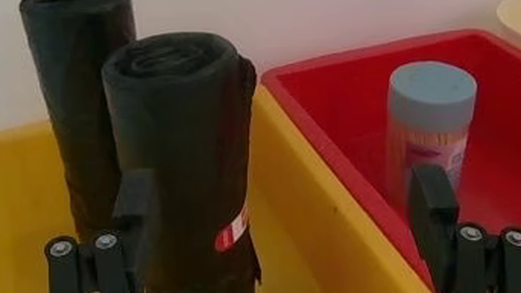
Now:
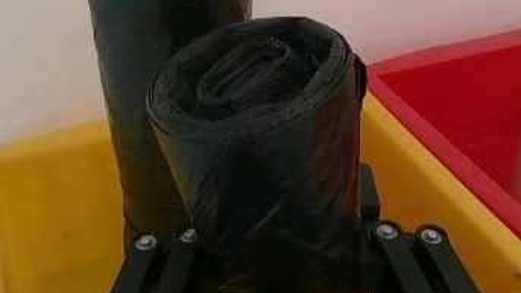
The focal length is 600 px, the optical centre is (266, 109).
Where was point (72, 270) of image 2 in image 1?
[43, 232]
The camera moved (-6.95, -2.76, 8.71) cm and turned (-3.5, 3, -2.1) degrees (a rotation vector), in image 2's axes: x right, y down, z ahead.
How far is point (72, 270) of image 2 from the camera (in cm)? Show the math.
In image 1: (43, 232)
Lens distortion: small
Without the rotation = (43, 232) rotated by (3.5, -3, 2.1) degrees = (5, 188)
Parallax in y = 188 − 270 = -82 px
Pixels from centre = 188 − 109 = 79 px
Depth = (focal length × move down − pixels from centre × move ahead) / parallax = (600 × (-2.76) − 79 × 8.71) / (-82) = (-1656 − 688.09) / (-82) = -2344.09 / (-82) = 28.6 cm
